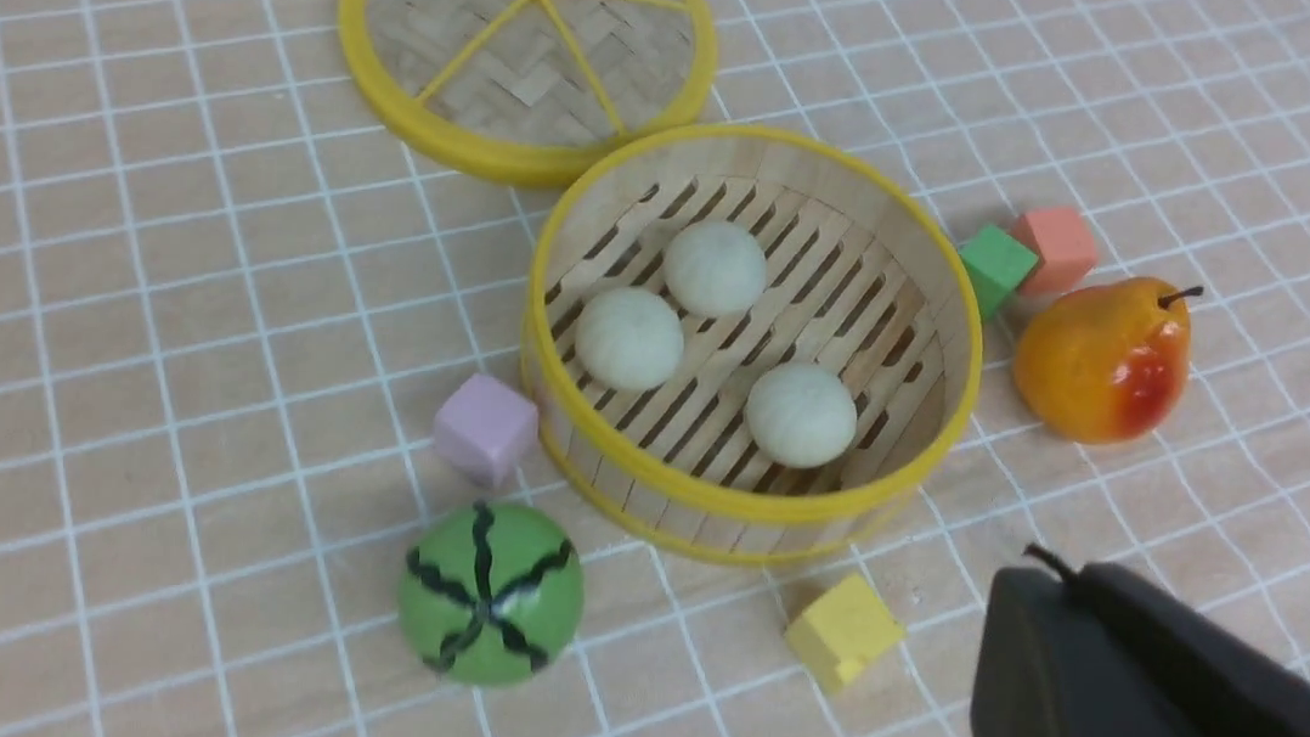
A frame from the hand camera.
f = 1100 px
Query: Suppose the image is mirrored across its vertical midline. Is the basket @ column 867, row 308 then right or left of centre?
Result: left
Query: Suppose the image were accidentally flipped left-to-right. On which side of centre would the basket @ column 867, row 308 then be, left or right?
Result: left
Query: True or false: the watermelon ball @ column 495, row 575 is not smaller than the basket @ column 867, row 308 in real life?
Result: false
